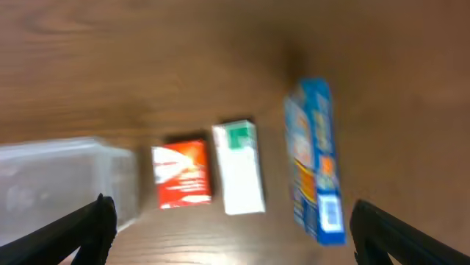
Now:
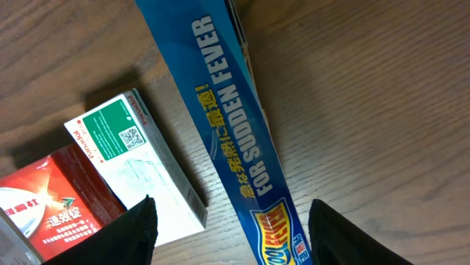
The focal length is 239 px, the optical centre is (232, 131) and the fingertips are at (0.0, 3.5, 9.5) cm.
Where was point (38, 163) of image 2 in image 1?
[195, 142]
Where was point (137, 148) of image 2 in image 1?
[246, 148]
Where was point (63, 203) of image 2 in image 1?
[196, 167]
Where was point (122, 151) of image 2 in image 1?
[238, 147]
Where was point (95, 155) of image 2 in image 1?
[222, 146]
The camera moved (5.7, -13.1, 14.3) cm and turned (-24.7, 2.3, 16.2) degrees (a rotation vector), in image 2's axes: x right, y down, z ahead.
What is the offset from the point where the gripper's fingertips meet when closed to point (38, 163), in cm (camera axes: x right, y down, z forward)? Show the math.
Same point in image 1: (195, 142)
Lens distortion: small
Without the rotation = (195, 142) rotated by (24.7, -2.3, -16.2) degrees = (172, 48)
Shift in x = 172 - 38 = 134 px
Pixels from centre = 172 - 232 = -60 px
Depth = (focal length · move right - pixels from centre · move ahead) / shift = (239 · 5.7 - (-60) · 14.3) / 134 = (1362.3 - (-858)) / 134 = 2220.3 / 134 = 16.6 cm
Right of the camera ≈ -13.7 cm
Down from the camera ≈ 2.2 cm
Offset = (right, down, depth) - fingertips = (-13.7, 2.2, 16.6) - (0.0, 3.5, 9.5) = (-13.7, -1.3, 7.1) cm
If I closed now, would that point be between the fingertips? no
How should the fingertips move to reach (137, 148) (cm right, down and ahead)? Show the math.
Same point in image 1: (246, 148)
Lens distortion: small
Without the rotation = (246, 148) rotated by (24.7, -2.3, -16.2) degrees = (226, 39)
Shift in y = 39 - 148 = -109 px
Pixels from centre = 39 - 131 = -92 px
Depth = (focal length · move down - pixels from centre · move ahead) / shift = (239 · (-13.1) - (-92) · 14.3) / (-109) = (-3130.9 - (-1315.6)) / (-109) = -1815.3 / (-109) = 16.7 cm
Right of the camera = (x - centre x) · depth / focal length = (137 - 232) · 16.7 / 239 = -6.6 cm
Down from the camera = (y - centre y) · depth / focal length = (148 - 131) · 16.7 / 239 = 1.2 cm
Offset = (right, down, depth) - fingertips = (-6.6, 1.2, 16.7) - (0.0, 3.5, 9.5) = (-6.6, -2.3, 7.2) cm
If I closed now, would that point be between the fingertips? no
